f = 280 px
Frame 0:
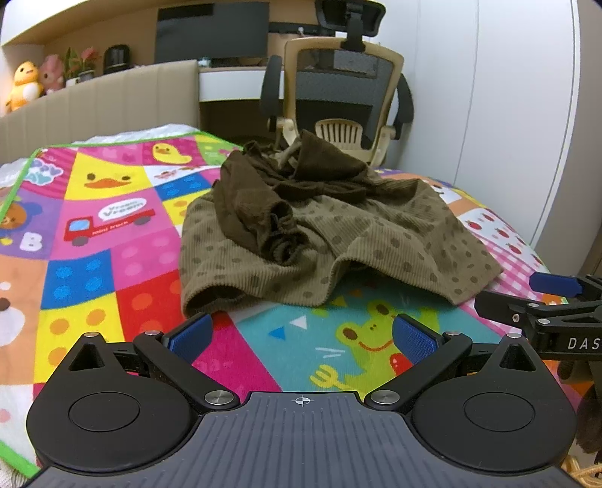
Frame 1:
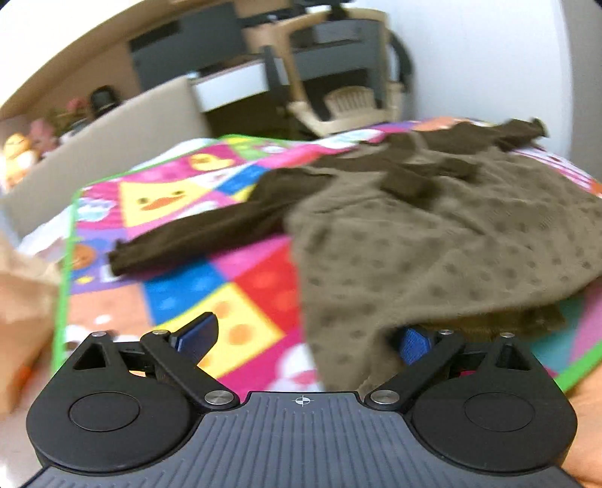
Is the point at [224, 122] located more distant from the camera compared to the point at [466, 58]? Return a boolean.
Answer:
True
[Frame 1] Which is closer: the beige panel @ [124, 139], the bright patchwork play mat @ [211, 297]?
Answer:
bright patchwork play mat
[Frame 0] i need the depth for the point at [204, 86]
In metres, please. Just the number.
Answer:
1.123
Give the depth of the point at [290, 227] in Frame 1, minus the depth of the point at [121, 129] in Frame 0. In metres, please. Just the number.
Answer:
-0.740
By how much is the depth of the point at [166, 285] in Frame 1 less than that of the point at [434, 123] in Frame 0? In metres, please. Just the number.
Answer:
0.600
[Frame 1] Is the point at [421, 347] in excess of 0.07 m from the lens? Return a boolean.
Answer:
True
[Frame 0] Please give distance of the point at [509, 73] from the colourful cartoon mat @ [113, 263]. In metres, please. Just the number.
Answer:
0.926
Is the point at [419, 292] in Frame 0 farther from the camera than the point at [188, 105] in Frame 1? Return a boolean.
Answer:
False
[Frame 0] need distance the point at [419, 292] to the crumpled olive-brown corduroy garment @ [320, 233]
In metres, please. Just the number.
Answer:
0.122
